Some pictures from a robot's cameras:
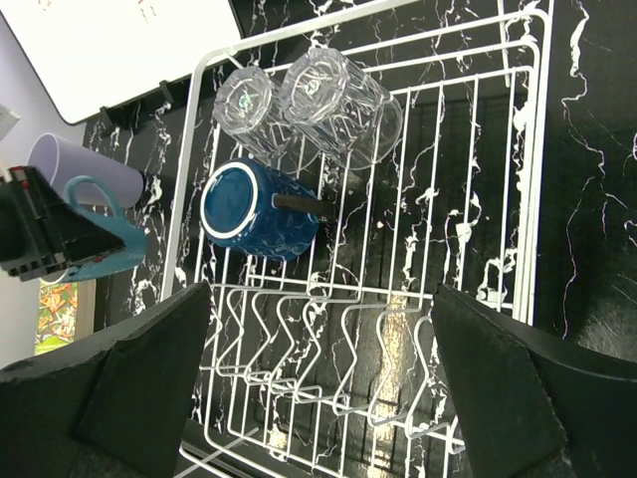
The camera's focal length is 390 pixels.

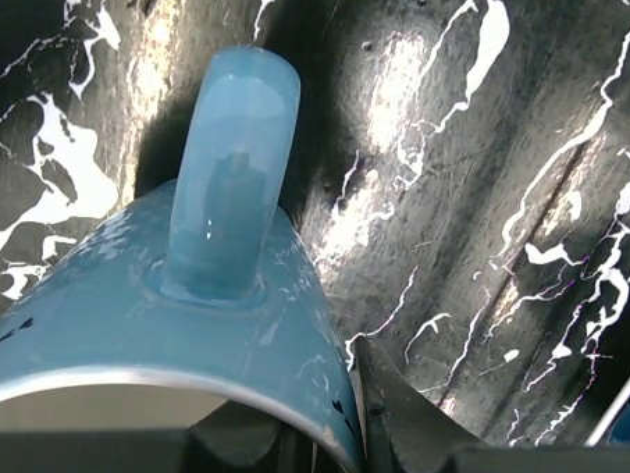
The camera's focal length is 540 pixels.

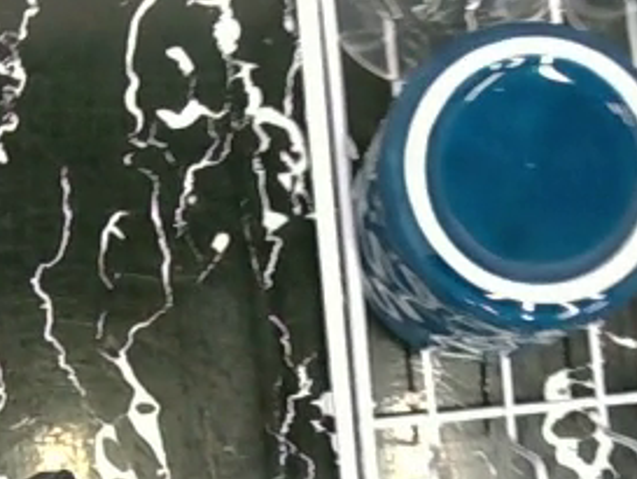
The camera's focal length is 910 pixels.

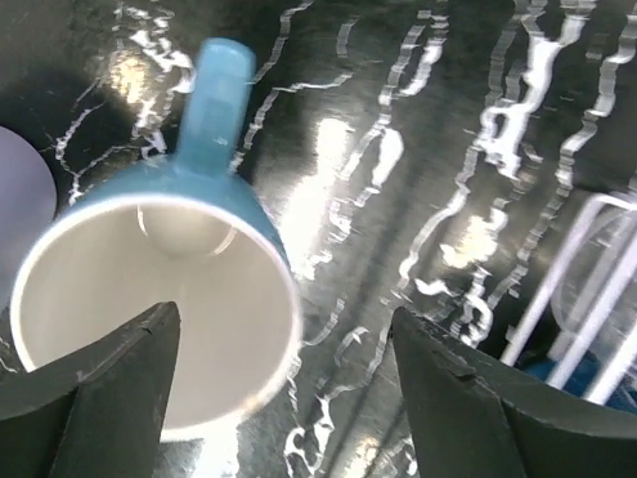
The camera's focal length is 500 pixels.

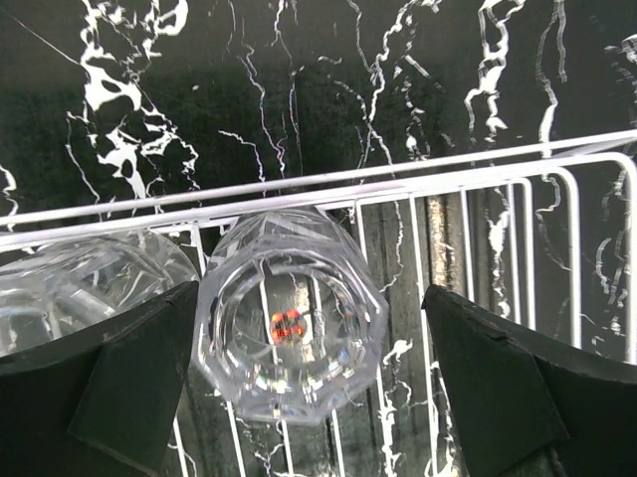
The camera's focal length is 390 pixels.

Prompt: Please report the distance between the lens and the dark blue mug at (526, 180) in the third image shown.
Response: 24.0 cm

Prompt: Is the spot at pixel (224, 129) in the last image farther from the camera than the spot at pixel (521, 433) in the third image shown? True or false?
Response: False

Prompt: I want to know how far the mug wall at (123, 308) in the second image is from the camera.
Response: 8.6 cm

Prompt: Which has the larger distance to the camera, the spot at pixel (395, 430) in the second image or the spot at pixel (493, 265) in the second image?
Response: The spot at pixel (493, 265) in the second image

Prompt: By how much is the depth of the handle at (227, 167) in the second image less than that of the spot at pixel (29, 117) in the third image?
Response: 25.9 cm

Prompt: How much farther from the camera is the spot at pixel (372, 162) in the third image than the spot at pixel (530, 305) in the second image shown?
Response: 5.1 cm

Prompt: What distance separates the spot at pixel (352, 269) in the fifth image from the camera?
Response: 13.0 cm

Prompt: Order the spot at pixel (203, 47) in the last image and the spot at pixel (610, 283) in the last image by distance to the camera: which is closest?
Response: The spot at pixel (203, 47) in the last image

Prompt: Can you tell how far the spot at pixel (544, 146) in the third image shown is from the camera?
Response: 24.2 cm

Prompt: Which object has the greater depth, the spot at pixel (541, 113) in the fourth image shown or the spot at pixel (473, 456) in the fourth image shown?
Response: The spot at pixel (541, 113) in the fourth image shown

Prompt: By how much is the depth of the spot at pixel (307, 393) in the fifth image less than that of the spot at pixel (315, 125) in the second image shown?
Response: 3.2 cm

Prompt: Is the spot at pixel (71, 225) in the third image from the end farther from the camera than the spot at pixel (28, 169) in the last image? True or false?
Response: True

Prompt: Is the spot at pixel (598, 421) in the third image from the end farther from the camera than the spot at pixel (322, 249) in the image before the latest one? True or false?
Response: True

